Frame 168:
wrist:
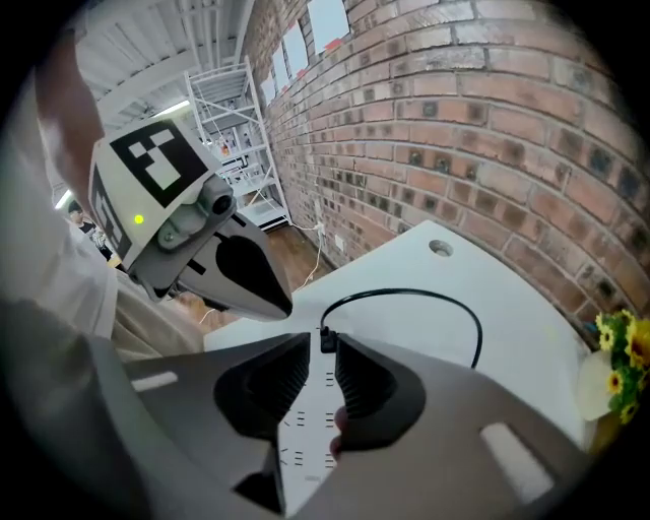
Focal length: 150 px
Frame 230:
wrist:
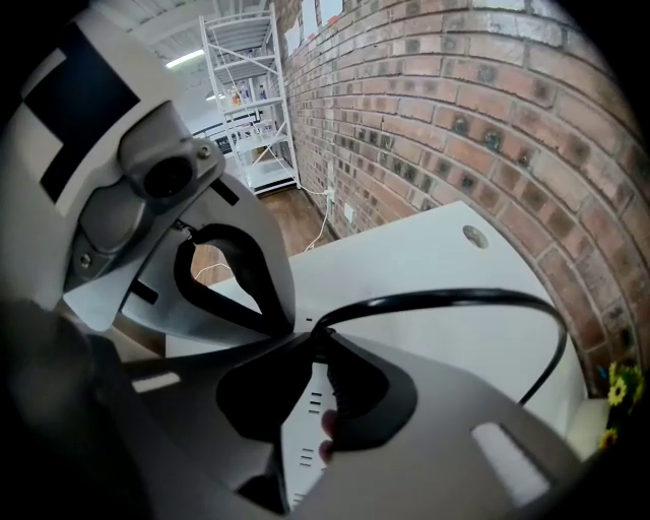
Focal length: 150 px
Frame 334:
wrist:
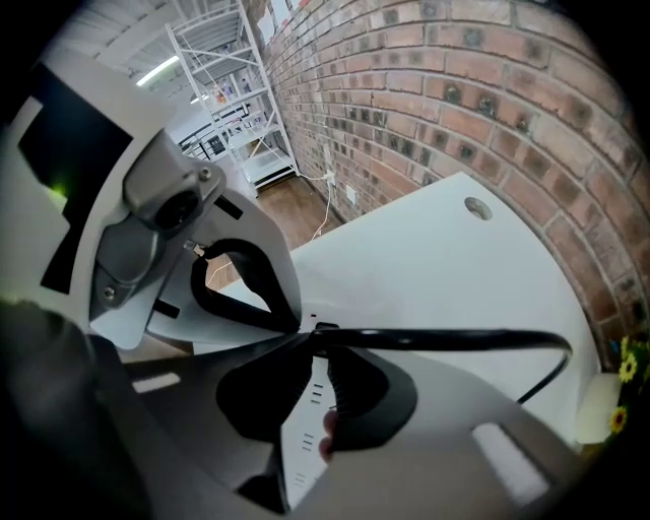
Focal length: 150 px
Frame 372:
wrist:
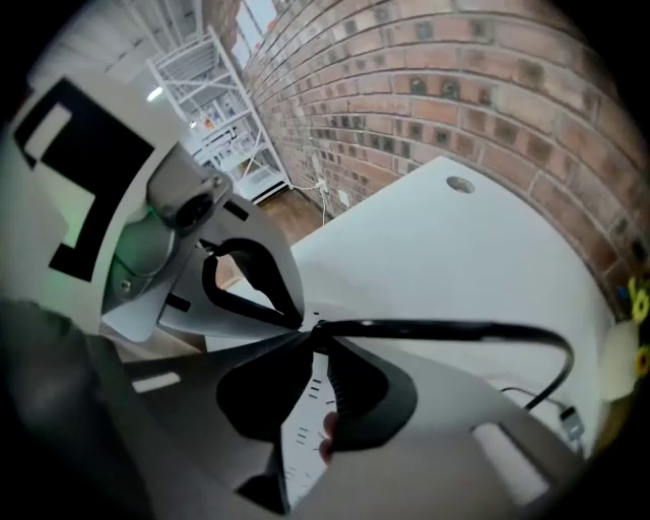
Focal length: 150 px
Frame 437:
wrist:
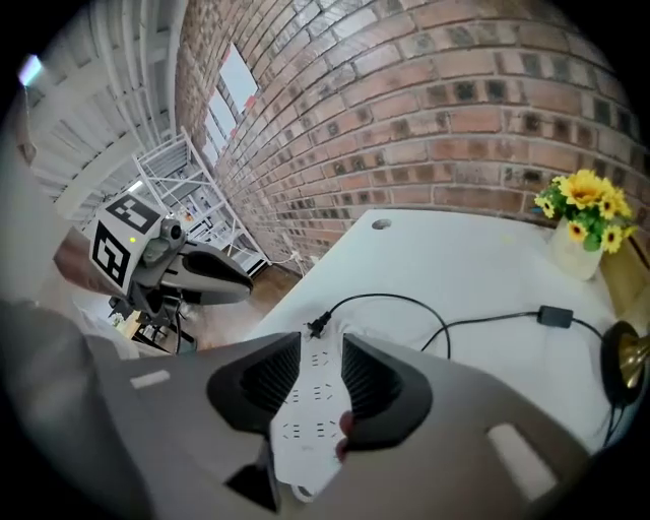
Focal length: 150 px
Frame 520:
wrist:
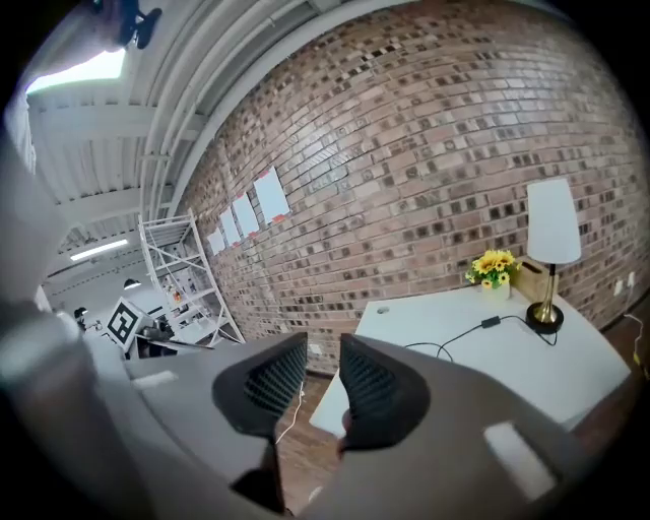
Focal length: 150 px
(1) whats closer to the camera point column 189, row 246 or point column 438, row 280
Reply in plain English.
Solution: Looking at point column 189, row 246 and point column 438, row 280, the camera sits closer to point column 438, row 280.
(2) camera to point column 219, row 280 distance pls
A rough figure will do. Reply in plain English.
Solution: The depth at point column 219, row 280 is 1523 millimeters.
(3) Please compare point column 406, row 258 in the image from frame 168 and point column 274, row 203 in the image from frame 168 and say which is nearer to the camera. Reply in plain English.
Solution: From the camera's viewpoint, the closer of point column 406, row 258 in the image from frame 168 and point column 274, row 203 in the image from frame 168 is point column 406, row 258 in the image from frame 168.
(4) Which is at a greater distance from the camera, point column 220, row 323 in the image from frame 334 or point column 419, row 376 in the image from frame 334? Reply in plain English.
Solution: Of point column 220, row 323 in the image from frame 334 and point column 419, row 376 in the image from frame 334, the more remote from the camera is point column 419, row 376 in the image from frame 334.
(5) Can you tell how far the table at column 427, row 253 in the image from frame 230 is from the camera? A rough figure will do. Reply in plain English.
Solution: The table at column 427, row 253 in the image from frame 230 is at a depth of 195 millimeters.
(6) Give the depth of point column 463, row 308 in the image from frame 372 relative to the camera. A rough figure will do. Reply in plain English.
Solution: Seen from the camera, point column 463, row 308 in the image from frame 372 lies at a depth of 126 millimeters.
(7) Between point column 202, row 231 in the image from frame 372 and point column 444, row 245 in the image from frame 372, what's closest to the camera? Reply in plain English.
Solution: Looking at point column 202, row 231 in the image from frame 372 and point column 444, row 245 in the image from frame 372, the camera sits closer to point column 202, row 231 in the image from frame 372.
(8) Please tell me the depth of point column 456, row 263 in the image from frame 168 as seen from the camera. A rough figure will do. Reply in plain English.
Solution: Point column 456, row 263 in the image from frame 168 appears at a camera distance of 260 millimeters.
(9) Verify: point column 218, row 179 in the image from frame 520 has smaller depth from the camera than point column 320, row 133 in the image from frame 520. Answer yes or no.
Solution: No.
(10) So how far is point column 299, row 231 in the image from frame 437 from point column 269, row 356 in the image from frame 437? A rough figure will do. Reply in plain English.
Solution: As the crow flies, point column 299, row 231 in the image from frame 437 to point column 269, row 356 in the image from frame 437 is 927 millimeters.
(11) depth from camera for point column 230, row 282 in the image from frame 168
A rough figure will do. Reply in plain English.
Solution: The camera is separated from point column 230, row 282 in the image from frame 168 by 109 millimeters.
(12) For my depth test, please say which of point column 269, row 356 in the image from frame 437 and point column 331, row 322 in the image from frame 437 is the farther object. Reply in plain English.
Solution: Between point column 269, row 356 in the image from frame 437 and point column 331, row 322 in the image from frame 437, the object deeper in the scene is point column 331, row 322 in the image from frame 437.
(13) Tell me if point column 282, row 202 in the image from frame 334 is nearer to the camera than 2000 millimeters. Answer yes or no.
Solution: Yes.
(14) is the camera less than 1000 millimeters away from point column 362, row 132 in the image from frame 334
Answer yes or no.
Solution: Yes.
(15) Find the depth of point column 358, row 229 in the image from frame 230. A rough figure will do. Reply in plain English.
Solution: The image puts point column 358, row 229 in the image from frame 230 at a depth of 844 millimeters.
